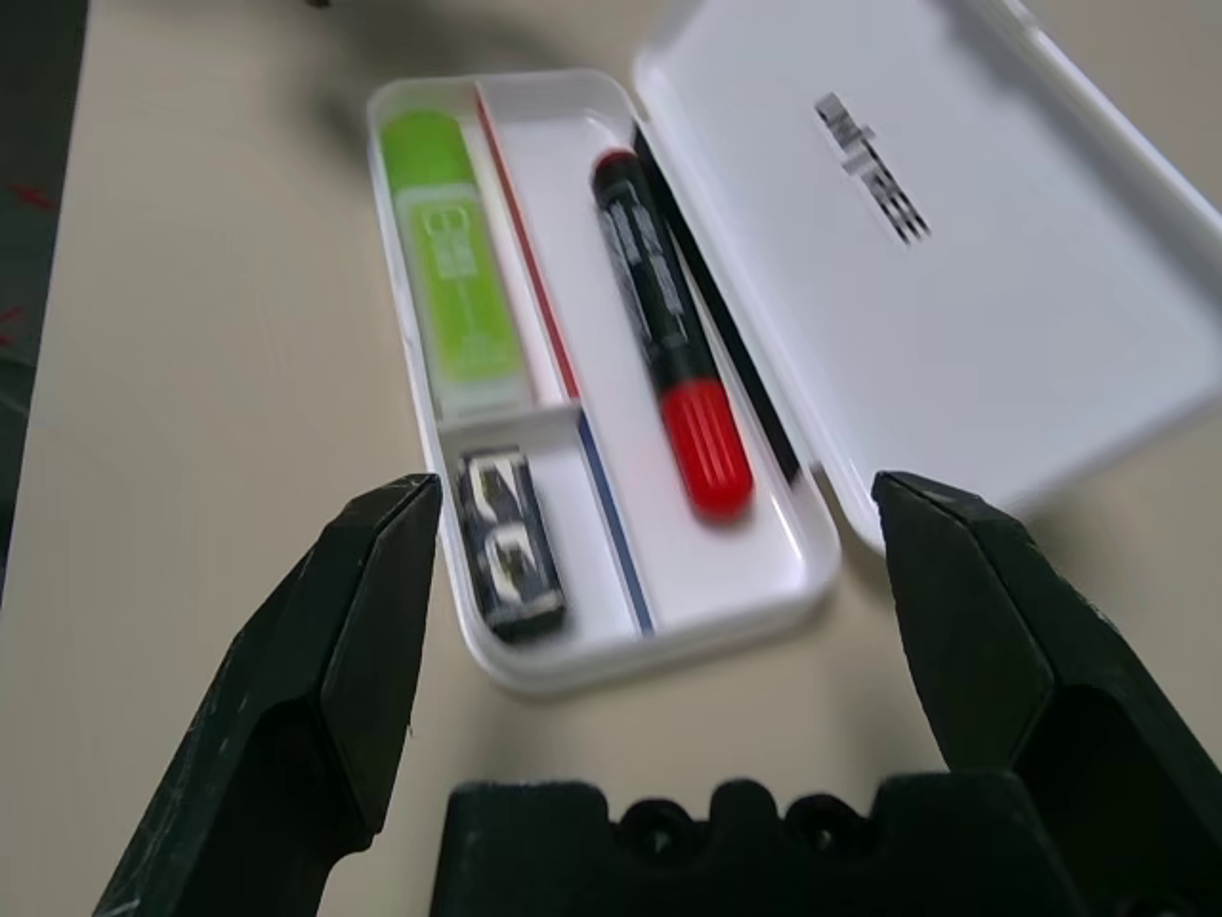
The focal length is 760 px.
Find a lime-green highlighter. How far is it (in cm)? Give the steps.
Location: (472, 348)
Edge pixels: (408, 271), (492, 254)
Span in pixels = √((492 - 408)² + (271 - 254)²) = 86 px
Actual span ≈ 2.3 cm
Distance = focal length × actual span / span in pixels = 760 × 2.3 / 86 = 20.3 cm
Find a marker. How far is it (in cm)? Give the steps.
Location: (697, 419)
Edge pixels: (641, 346), (699, 326)
Span in pixels = √((699 - 641)² + (346 - 326)²) = 61 px
Actual span ≈ 1.6 cm
Distance = focal length × actual span / span in pixels = 760 × 1.6 / 61 = 19.9 cm
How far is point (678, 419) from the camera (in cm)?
18.3
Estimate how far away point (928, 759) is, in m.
0.158
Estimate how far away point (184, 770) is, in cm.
6.9
